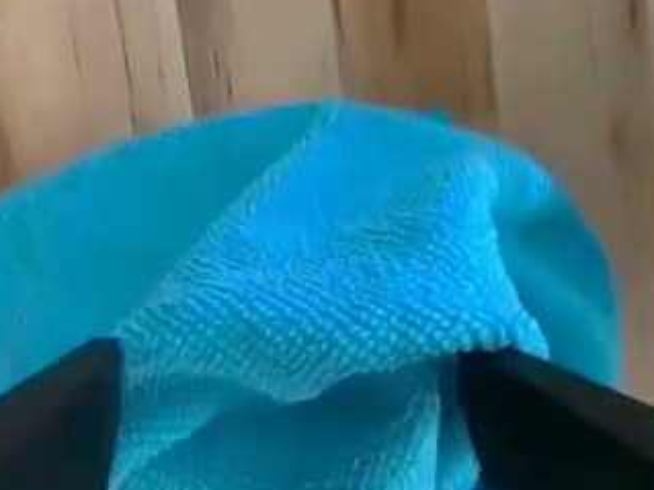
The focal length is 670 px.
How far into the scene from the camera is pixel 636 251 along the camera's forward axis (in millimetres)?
208

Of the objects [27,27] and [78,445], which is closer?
[78,445]

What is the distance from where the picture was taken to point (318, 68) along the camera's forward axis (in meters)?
0.195

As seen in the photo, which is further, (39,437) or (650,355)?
(650,355)

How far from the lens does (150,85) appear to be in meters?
0.192

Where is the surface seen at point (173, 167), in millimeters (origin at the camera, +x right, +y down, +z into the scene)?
(-43, -22, 181)

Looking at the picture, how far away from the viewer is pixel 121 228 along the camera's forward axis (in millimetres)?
175

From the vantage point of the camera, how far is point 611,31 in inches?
7.91

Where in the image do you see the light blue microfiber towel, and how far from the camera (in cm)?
(285,343), 9.9 cm

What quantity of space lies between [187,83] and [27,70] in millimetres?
48

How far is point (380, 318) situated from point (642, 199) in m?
0.137

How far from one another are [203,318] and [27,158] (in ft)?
0.397

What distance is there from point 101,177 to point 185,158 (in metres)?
0.024

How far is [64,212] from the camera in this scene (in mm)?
178

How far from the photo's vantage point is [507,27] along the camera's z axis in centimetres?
19.8

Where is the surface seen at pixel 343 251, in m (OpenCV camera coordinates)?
(0.002, 0.001, 0.113)

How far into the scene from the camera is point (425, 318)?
101mm

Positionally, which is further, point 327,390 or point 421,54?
point 421,54
